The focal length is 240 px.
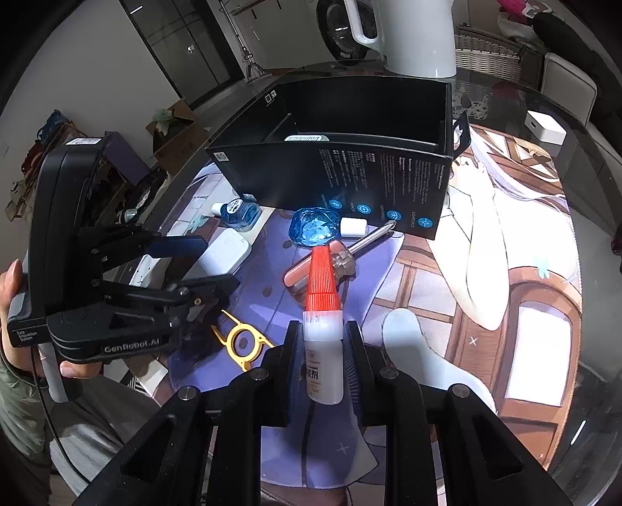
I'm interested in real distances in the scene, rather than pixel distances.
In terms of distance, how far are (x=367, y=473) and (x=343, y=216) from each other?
0.177 meters

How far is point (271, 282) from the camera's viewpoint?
172 millimetres

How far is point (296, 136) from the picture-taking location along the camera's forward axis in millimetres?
213

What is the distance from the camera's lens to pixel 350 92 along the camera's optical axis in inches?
6.87

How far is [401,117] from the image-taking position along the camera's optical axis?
0.178m

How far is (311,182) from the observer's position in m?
0.153

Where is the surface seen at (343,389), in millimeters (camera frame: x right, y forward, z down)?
(12, 126, 70)

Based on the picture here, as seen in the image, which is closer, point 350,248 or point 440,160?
point 440,160

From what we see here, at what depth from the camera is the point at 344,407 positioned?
12.3 cm

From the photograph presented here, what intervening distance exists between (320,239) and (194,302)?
98 millimetres

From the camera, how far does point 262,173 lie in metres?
0.162

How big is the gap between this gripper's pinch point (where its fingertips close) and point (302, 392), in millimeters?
41

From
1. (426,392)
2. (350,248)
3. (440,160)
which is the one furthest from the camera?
(350,248)

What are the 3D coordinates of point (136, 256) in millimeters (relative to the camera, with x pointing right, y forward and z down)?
(-152, 152, -11)

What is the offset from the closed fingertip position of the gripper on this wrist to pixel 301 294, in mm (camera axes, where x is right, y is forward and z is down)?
(-13, 11, -22)

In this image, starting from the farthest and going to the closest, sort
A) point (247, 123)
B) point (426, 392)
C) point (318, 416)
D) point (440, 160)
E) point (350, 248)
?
point (247, 123), point (350, 248), point (318, 416), point (440, 160), point (426, 392)

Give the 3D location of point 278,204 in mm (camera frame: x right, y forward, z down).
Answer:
(-37, 196, -55)

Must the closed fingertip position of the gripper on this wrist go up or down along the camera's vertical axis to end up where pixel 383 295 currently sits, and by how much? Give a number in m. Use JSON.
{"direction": "up", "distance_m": 0.020}

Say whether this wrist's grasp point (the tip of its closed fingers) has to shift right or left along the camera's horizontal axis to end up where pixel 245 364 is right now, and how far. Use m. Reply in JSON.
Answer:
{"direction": "left", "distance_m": 0.052}

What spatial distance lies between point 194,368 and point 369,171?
18.5cm

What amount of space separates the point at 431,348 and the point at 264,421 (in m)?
0.103

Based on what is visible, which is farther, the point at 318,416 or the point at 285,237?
the point at 285,237

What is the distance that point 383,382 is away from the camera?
0.073 m

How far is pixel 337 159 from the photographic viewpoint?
0.125 meters

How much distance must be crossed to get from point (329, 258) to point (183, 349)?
146 millimetres
